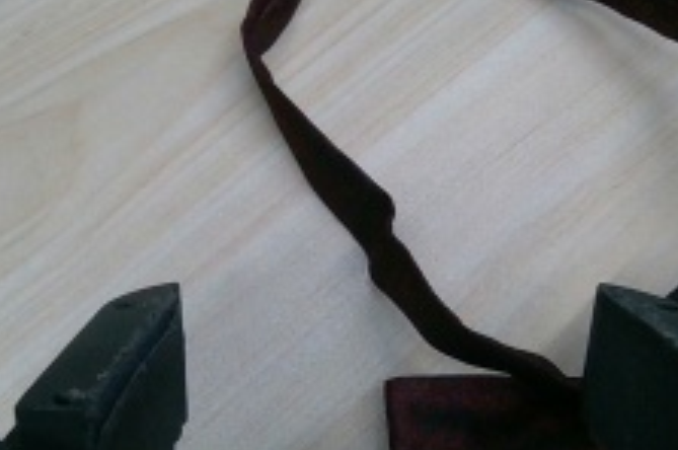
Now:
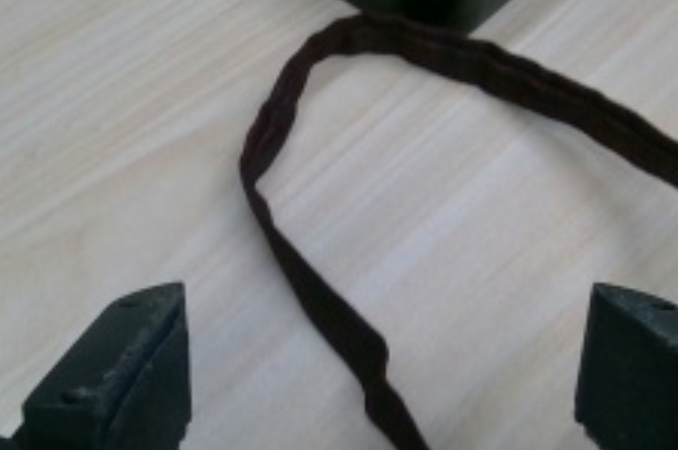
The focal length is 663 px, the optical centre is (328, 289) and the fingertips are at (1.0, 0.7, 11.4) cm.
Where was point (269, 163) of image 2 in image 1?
[274, 39]
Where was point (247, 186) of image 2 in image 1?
[252, 60]
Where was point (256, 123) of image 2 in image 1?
out of view
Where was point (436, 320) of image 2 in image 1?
[447, 190]
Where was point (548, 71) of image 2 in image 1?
out of view
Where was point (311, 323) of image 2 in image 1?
[314, 192]
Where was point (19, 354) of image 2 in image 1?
[8, 221]
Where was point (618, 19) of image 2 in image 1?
out of view
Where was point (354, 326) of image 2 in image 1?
[359, 190]
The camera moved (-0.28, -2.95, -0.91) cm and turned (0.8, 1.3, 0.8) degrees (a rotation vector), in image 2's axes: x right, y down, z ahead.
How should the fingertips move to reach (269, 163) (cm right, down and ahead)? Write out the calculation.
In image 1: (274, 39)
Lens distortion: small
Corrected for the turn = (274, 39) rotated by (-0.8, -1.3, -0.8) degrees = (256, 50)
Parallax in y = 50 - 163 = -113 px
Pixels from centre = 50 - 289 = -239 px
Depth = (focal length · move down - pixels from centre · move ahead) / parallax = (663 · (-2.95) - (-239) · (-0.91)) / (-113) = (-1955.85 - 217.49) / (-113) = -2173.34 / (-113) = 19.2 cm
Right of the camera = (x - centre x) · depth / focal length = (269 - 328) · 19.2 / 663 = -1.7 cm
Down from the camera = (y - centre y) · depth / focal length = (163 - 289) · 19.2 / 663 = -3.6 cm
Offset = (right, down, depth) - fingertips = (-1.7, -3.6, 19.2) - (1.0, 0.7, 11.4) = (-2.7, -4.3, 7.8) cm
Between the fingers? no
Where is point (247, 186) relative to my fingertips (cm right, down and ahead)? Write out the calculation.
In image 1: (252, 60)
Lens distortion: small
Corrected for the turn = (252, 60) rotated by (-0.8, -1.3, -0.8) degrees = (234, 71)
Parallax in y = 71 - 186 = -115 px
Pixels from centre = 71 - 289 = -218 px
Depth = (focal length · move down - pixels from centre · move ahead) / parallax = (663 · (-2.95) - (-218) · (-0.91)) / (-115) = (-1955.85 - 198.38) / (-115) = -2154.23 / (-115) = 18.7 cm
Right of the camera = (x - centre x) · depth / focal length = (247 - 328) · 18.7 / 663 = -2.3 cm
Down from the camera = (y - centre y) · depth / focal length = (186 - 289) · 18.7 / 663 = -2.9 cm
Offset = (right, down, depth) - fingertips = (-2.3, -2.9, 18.7) - (1.0, 0.7, 11.4) = (-3.3, -3.6, 7.3) cm
Between the fingers? no
